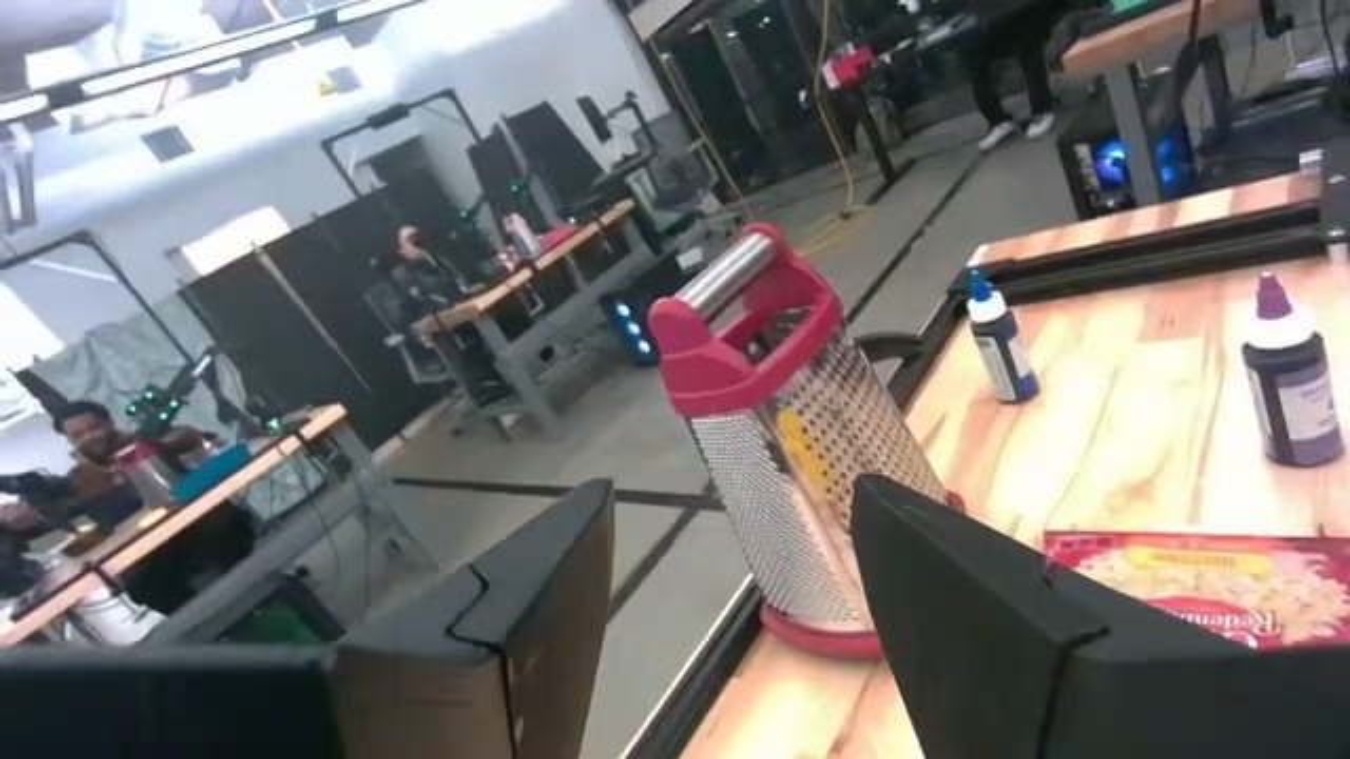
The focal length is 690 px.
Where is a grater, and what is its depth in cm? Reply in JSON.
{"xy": [775, 391], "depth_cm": 37.4}
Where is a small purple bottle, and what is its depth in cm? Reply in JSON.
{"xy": [1281, 348], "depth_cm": 37.2}
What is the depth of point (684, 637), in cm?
193.6
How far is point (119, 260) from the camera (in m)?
3.901
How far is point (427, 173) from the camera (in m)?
4.720
